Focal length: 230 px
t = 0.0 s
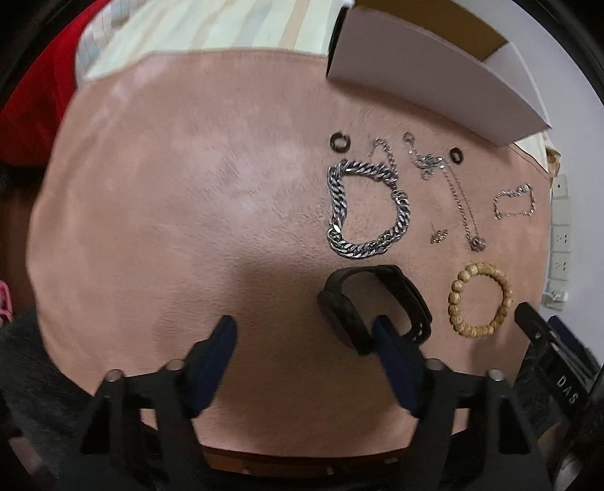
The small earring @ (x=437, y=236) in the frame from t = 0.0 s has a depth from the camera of twelve centimetres.
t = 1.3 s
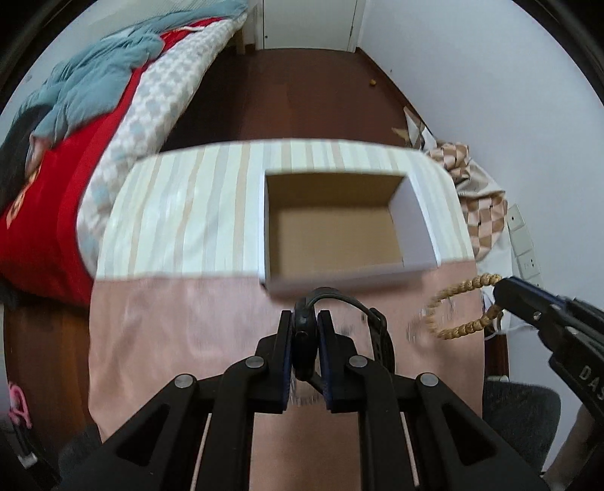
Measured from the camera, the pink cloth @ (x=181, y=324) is twenty-three centimetres away.
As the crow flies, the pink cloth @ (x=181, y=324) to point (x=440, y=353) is thirty-two centimetres.
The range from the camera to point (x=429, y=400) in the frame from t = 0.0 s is six centimetres.
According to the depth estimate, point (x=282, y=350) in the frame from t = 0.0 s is twelve centimetres from the camera.
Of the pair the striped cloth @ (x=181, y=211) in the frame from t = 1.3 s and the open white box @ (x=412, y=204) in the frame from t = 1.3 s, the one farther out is the striped cloth.
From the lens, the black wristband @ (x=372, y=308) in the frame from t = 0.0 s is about twelve centimetres away.
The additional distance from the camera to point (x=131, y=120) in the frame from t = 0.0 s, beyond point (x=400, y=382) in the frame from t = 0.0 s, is three centimetres.
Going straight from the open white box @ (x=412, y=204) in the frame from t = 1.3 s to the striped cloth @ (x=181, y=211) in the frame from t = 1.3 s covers thirty centimetres.
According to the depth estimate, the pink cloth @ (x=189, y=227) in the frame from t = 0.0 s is eleven centimetres from the camera.
